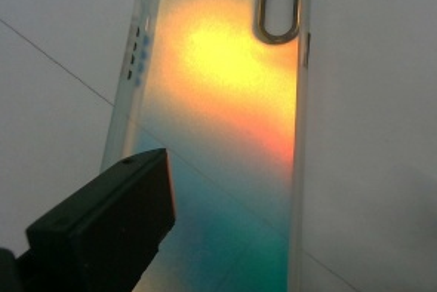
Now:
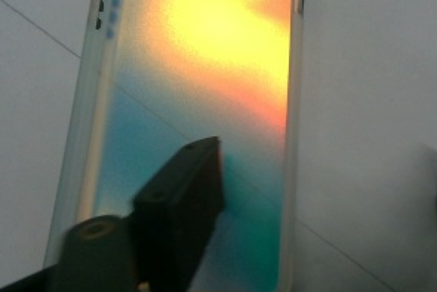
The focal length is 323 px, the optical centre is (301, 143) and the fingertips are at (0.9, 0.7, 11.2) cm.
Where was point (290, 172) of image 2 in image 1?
[297, 205]
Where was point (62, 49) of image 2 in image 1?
[98, 97]
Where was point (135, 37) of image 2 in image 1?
[160, 86]
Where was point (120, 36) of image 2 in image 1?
[147, 84]
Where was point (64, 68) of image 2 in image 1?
[98, 114]
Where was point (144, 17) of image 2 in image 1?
[168, 68]
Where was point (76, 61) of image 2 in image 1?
[109, 108]
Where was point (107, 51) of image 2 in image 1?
[135, 97]
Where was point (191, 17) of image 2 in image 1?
[210, 68]
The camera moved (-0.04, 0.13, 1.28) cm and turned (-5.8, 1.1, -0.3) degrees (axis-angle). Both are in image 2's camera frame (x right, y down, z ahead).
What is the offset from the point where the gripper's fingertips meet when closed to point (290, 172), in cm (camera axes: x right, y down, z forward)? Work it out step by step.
Same point in image 1: (297, 205)
Lens distortion: small
Corrected for the turn = (297, 205) rotated by (5.8, -1.1, 0.3) degrees = (291, 172)
Shift in x = 291 − 290 = 1 px, too small to triangulate
Depth by eye ≈ 10.7 cm
Right of the camera = (x − centre x) × depth ÷ focal length = (290 − 301) × 10.7 ÷ 323 = -0.4 cm
Down from the camera = (y − centre y) × depth ÷ focal length = (172 − 143) × 10.7 ÷ 323 = 1.0 cm
From the fingertips = (right, down, depth) − fingertips = (-0.4, 1.0, 10.7) − (0.9, 0.7, 11.2) = (-1.3, 0.3, -0.5) cm
Between the fingers? yes
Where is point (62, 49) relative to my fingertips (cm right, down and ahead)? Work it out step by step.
Same point in image 1: (98, 97)
Lens distortion: small
Corrected for the turn = (98, 97) rotated by (5.8, -1.1, 0.3) degrees = (85, 61)
Shift in x = 85 − 62 = 23 px
Pixels from centre = 85 − 301 = -216 px
Depth = (focal length × move right − pixels from centre × move ahead) ÷ shift = (323 × (-0.04) − (-216) × 1.28) ÷ 23 = (-12.92 − (-276.48)) ÷ 23 = 263.56 ÷ 23 = 11.5 cm
Right of the camera = (x − centre x) × depth ÷ focal length = (62 − 301) × 11.5 ÷ 323 = -8.5 cm
Down from the camera = (y − centre y) × depth ÷ focal length = (49 − 143) × 11.5 ÷ 323 = -3.3 cm
From the fingertips = (right, down, depth) − fingertips = (-8.5, -3.3, 11.5) − (0.9, 0.7, 11.2) = (-9.4, -4.0, 0.3) cm
Between the fingers? no
